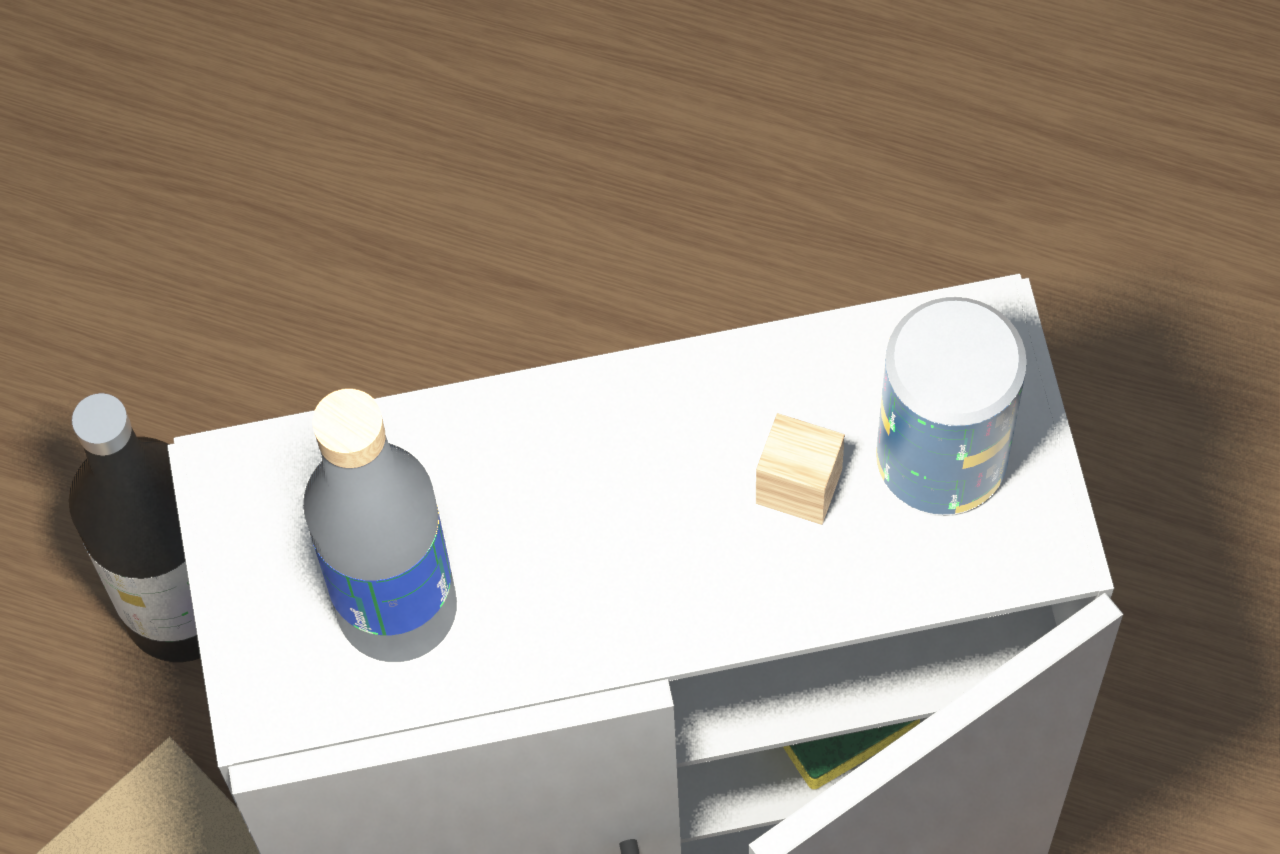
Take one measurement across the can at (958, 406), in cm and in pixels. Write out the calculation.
True span ≈ 6.4 cm
Edges: (881, 398), (1017, 413)
Apparent span = sqrt((1017 - 881)^2 + (413 - 398)^2) = 137 px
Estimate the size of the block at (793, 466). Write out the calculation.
True span ≈ 3.9 cm
Edges: (761, 456), (837, 480)
Apparent span = sqrt((837 - 761)^2 + (480 - 456)^2) = 80 px
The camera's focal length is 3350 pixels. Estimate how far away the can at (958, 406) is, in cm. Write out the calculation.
Distance from the camera = focal length * true span / apparent span = 3350 * 6.4 / 137 = 156.5 cm
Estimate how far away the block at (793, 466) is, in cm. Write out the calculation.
Distance from the camera = focal length * true span / apparent span = 3350 * 3.9 / 80 = 163.3 cm
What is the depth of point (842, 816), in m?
1.61
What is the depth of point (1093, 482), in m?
2.14
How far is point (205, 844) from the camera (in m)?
2.03
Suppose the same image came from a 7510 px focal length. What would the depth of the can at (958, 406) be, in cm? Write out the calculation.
Distance from the camera = focal length * true span / apparent span = 7510 * 6.4 / 137 = 350.8 cm
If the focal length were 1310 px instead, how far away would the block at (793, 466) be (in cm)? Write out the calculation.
Distance from the camera = focal length * true span / apparent span = 1310 * 3.9 / 80 = 63.9 cm
